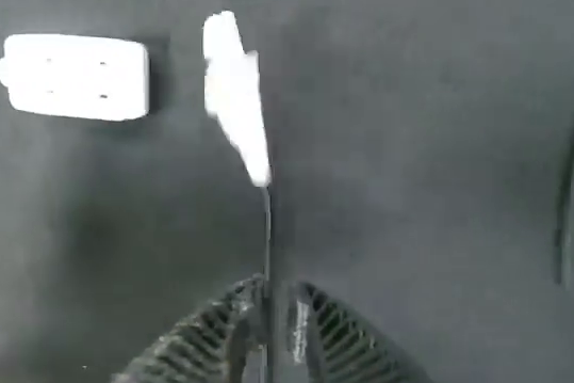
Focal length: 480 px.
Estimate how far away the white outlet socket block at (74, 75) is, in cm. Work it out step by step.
Actual span ~ 3.1 cm
Edge pixels: (71, 116), (77, 36)
Span in the image = sqrt((77 - 71)**2 + (116 - 36)**2) = 80 px
Distance = focal length * actual span / span in the image = 480 * 3.1 / 80 = 18.6 cm
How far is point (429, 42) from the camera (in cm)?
19.3
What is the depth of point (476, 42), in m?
0.192
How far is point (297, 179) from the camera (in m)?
0.214
